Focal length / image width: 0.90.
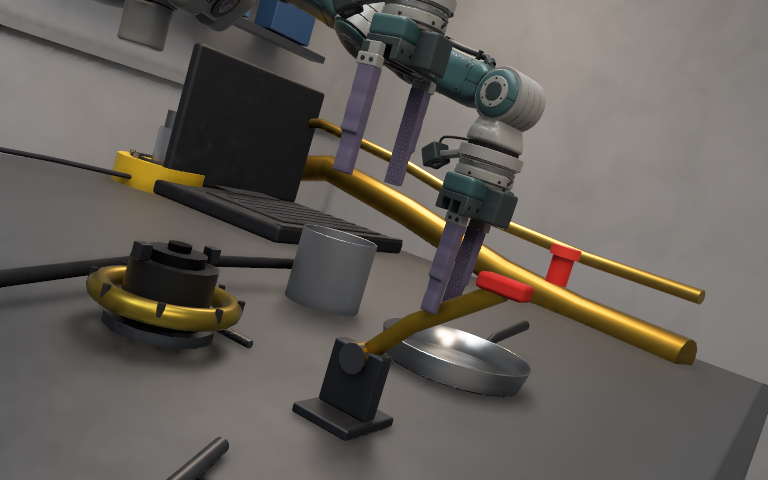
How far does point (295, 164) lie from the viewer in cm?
271.9

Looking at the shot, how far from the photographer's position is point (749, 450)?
1.22 m

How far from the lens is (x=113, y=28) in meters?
3.24

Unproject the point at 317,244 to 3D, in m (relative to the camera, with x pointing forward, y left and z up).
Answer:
(1.305, 0.125, -0.008)

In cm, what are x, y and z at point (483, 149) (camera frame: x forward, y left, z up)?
(70.9, -10.1, 9.2)

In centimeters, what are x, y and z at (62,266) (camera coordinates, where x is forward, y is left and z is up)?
(94.4, 43.6, -3.6)

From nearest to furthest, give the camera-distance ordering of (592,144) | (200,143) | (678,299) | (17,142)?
1. (200,143)
2. (17,142)
3. (678,299)
4. (592,144)

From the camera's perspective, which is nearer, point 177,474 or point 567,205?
point 177,474

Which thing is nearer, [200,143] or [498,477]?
[498,477]

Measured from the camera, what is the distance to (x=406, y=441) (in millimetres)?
804

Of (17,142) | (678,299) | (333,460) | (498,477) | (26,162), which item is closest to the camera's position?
(333,460)

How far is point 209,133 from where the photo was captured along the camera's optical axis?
7.604ft

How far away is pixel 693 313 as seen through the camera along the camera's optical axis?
367.2 centimetres

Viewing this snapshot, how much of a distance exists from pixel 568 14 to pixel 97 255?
140.86 inches

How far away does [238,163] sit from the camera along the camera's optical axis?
2.47 m

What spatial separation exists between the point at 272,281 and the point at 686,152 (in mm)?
3001

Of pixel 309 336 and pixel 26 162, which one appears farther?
pixel 26 162

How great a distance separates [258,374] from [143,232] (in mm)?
803

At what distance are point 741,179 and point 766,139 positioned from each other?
0.23 meters

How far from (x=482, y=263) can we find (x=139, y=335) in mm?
1667

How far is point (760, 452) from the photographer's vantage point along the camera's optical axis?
347.2 centimetres

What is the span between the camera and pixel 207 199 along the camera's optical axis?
6.904ft

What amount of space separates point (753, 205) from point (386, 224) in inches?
86.38
